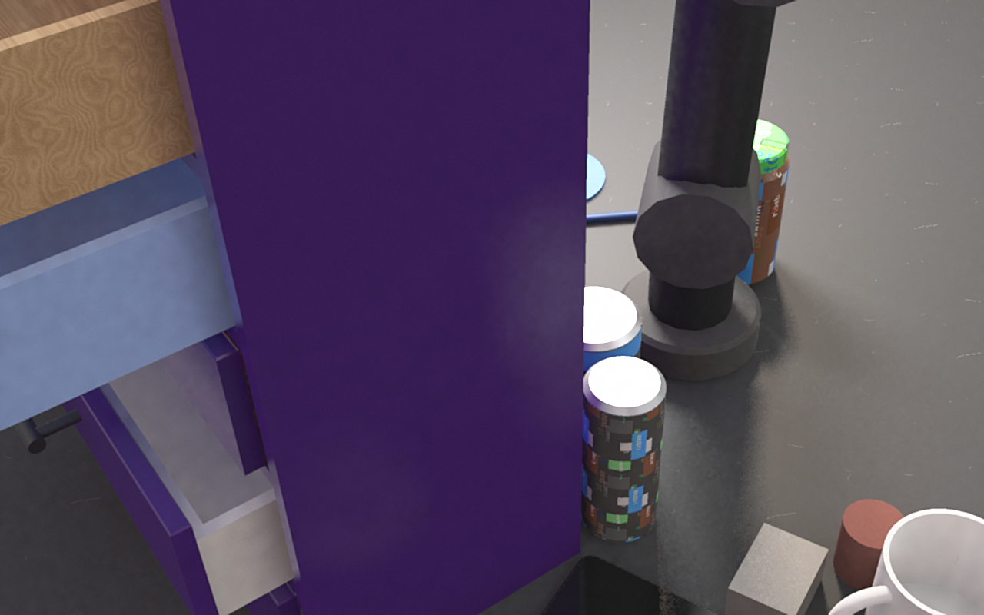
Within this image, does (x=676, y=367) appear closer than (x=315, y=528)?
No

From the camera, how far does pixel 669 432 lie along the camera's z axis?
930mm

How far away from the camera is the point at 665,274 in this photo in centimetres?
91.3

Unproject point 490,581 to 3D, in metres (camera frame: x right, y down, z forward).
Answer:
(-0.001, 0.178, 0.801)

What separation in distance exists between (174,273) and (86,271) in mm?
40

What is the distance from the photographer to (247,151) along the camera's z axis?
50.9 cm

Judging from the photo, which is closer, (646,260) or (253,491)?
(253,491)

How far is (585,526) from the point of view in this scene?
86.0 centimetres

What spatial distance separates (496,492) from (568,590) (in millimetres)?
110

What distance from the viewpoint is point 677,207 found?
2.858 ft

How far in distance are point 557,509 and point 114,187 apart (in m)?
0.343

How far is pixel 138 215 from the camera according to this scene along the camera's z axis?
0.643 metres

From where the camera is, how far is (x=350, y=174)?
1.796ft

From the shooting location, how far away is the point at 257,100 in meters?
0.498

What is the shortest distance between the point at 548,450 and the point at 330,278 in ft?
0.776

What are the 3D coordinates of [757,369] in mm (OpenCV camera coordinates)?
(210, 49, 977)

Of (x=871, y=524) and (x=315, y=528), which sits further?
(x=871, y=524)

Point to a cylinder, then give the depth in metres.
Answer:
(863,541), 0.792 metres
